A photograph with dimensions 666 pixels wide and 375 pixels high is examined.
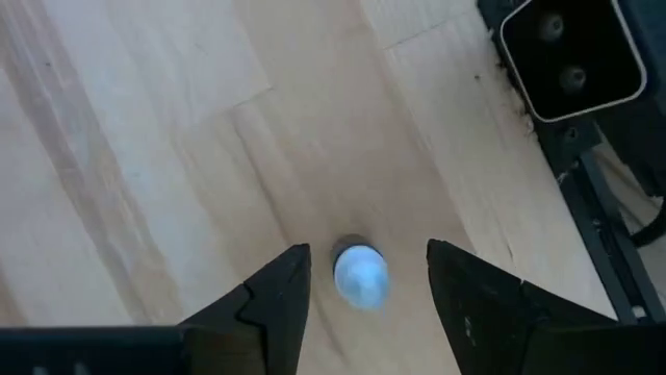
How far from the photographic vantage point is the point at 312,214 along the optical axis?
0.139 m

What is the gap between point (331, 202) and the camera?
0.455 feet

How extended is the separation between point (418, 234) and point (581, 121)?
0.266 ft

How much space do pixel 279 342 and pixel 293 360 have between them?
1.8 cm

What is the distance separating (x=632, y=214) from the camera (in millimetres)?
141

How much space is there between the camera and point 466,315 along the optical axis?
3.20 inches

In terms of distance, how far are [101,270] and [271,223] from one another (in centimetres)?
7.2

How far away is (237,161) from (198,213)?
0.026 m

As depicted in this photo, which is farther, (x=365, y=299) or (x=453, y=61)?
(x=453, y=61)

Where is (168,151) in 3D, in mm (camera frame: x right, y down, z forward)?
(-68, -16, 136)

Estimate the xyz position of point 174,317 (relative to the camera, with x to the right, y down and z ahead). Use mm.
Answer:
(-66, 52, 138)

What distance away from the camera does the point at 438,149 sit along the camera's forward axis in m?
0.140

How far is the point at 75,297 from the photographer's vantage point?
0.136 meters

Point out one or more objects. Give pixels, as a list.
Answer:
- white cap (359, 276)

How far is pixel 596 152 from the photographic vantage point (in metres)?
0.141

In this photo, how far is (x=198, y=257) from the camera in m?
0.137

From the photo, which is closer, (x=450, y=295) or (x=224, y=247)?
(x=450, y=295)

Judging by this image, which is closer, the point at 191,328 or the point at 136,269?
the point at 191,328
